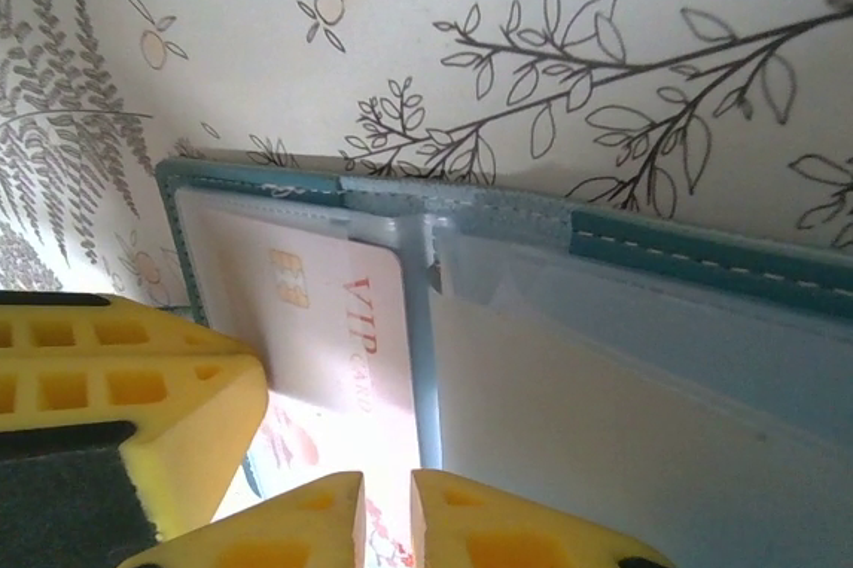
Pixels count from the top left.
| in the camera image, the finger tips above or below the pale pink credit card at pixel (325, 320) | Below. |
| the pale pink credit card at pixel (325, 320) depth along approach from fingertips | 3 centimetres. |
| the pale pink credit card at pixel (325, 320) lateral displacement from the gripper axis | Left: 1 centimetre. |
